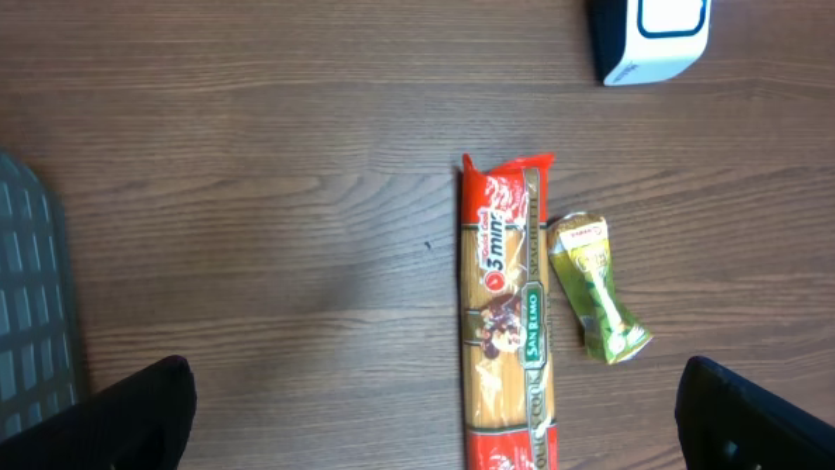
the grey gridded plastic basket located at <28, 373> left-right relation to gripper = left
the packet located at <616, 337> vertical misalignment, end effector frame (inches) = 7.6 down
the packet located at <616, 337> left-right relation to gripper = right
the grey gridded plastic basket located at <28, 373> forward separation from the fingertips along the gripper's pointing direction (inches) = 5.5
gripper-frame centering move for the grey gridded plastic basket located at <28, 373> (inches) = 9.7 left and 5.4 down
